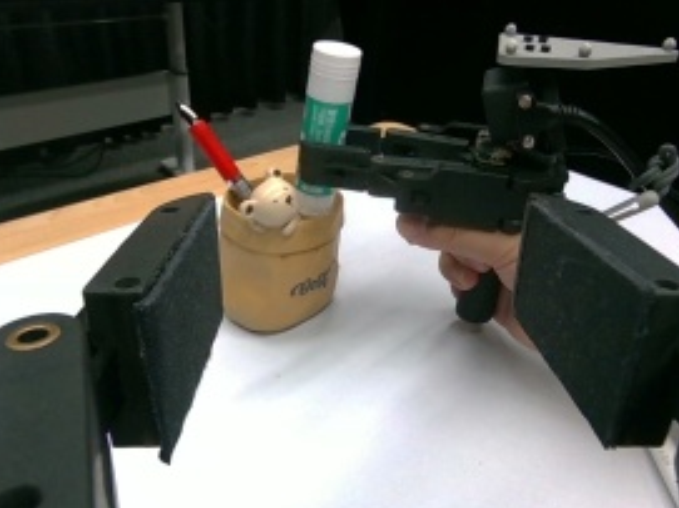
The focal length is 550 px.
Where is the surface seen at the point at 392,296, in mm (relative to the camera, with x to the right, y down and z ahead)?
(37, 31, 391)

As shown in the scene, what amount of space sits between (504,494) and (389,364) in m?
0.099

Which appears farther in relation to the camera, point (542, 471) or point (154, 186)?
point (154, 186)

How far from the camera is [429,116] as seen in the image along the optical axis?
1340 millimetres

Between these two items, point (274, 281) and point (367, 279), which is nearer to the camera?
point (274, 281)

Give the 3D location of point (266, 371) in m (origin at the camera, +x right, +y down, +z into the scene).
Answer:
(-0.043, 0.069, 0.319)

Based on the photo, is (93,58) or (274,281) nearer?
(274,281)

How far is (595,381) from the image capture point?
8.7cm

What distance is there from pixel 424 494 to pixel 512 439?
0.203 feet

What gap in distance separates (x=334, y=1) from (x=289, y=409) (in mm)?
1452

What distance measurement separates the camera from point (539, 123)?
256 mm

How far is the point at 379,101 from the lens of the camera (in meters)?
1.463

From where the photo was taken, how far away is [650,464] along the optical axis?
0.281 m

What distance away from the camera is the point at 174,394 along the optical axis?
86 mm

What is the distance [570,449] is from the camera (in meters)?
0.286

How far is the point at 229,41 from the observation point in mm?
2311

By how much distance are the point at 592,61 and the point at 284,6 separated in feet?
7.981

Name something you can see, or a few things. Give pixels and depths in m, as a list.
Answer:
- cup (284,269): 0.321 m
